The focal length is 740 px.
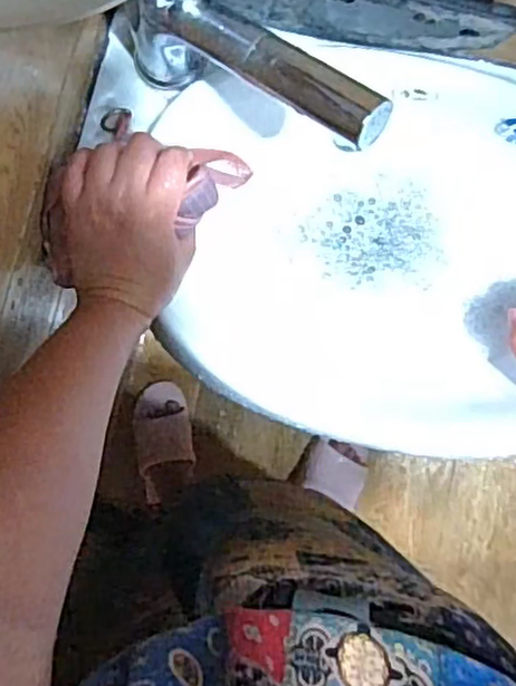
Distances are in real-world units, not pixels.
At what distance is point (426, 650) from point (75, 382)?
197mm

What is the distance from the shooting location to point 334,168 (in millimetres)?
583

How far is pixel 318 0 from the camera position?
43.1cm

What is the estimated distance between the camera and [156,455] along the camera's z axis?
1329 millimetres

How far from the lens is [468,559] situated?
1.40 m

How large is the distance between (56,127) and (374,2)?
0.21m

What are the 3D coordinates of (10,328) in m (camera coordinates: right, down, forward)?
(-0.158, -0.011, 0.461)

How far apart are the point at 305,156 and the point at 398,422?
210 millimetres

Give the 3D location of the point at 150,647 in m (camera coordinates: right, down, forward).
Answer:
(-0.047, 0.123, 0.331)

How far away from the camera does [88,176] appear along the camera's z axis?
0.43 metres

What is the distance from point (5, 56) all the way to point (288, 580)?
1.024 ft

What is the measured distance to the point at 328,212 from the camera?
0.59 m

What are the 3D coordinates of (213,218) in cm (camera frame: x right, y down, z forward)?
(-3.5, -9.8, 55.9)

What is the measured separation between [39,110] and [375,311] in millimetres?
304

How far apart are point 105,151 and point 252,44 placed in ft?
0.39

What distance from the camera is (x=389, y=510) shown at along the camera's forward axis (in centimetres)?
138.7

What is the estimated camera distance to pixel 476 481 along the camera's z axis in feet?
4.60

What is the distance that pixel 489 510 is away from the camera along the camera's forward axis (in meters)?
1.41
